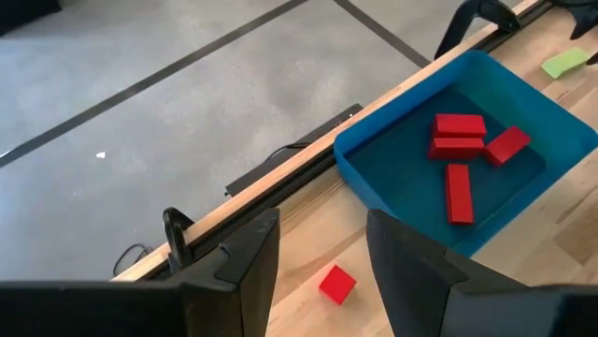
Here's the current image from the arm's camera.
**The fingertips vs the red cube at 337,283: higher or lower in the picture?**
higher

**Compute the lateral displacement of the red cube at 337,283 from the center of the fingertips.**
0.028 metres to the right

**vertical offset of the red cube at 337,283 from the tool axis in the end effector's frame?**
0.164 metres down

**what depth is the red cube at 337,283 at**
0.318 metres

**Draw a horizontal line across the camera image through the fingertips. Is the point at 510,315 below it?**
yes

